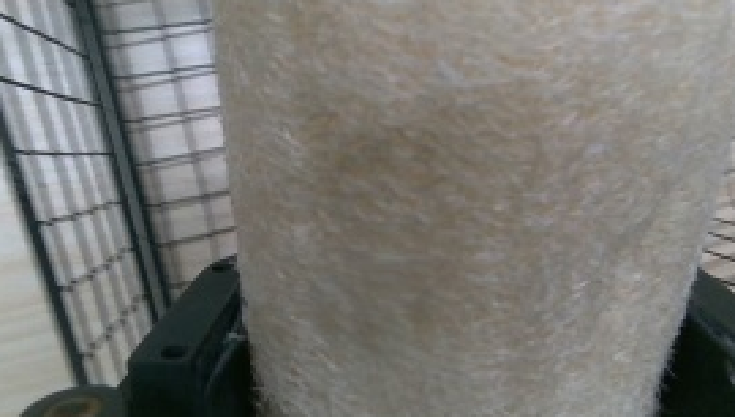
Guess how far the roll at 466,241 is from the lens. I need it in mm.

roughly 51 millimeters

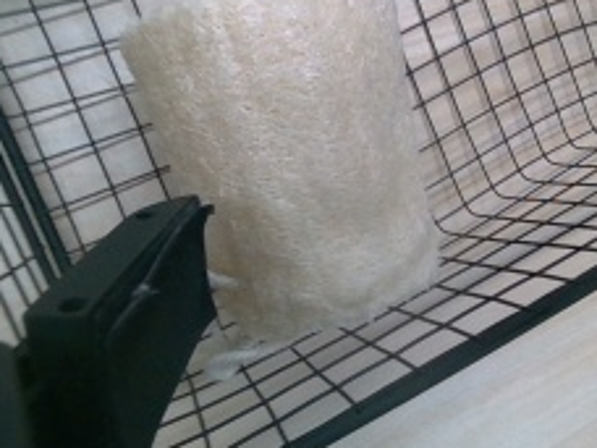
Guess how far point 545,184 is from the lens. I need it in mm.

roughly 208 millimeters

